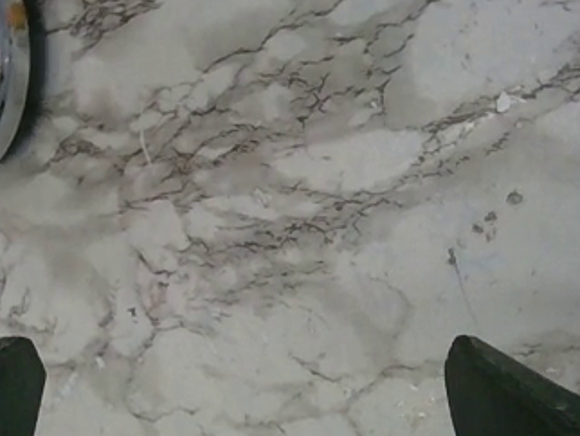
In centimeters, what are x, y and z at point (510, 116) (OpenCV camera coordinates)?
(8.5, -3.9, 27.9)

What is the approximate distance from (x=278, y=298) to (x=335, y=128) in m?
0.087

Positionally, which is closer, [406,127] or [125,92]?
[406,127]

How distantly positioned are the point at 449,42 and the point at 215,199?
0.140 m

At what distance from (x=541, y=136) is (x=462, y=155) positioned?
32 mm

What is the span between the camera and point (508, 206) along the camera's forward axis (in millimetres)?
282

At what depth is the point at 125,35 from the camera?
1.270 ft

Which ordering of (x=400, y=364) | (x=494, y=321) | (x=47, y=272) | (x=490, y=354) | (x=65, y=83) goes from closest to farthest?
(x=490, y=354) < (x=494, y=321) < (x=400, y=364) < (x=65, y=83) < (x=47, y=272)

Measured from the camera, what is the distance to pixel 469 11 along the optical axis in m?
0.285

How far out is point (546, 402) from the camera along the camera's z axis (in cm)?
10.1

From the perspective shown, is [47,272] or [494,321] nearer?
[494,321]

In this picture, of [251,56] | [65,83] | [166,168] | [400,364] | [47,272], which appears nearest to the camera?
[400,364]

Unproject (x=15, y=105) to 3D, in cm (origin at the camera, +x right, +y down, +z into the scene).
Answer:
(-16.2, -6.6, 41.4)

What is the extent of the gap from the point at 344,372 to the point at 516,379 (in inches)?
8.76

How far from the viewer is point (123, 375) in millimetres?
414

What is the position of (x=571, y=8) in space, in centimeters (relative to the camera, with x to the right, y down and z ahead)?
(10.2, -7.6, 26.4)

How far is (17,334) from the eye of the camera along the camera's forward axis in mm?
467

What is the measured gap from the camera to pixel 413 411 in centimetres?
31.2

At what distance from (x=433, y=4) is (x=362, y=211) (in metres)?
0.091

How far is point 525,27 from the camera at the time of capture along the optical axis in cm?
27.3

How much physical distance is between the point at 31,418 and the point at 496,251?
0.661 feet

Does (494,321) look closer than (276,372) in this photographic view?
Yes

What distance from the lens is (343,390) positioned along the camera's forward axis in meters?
0.331
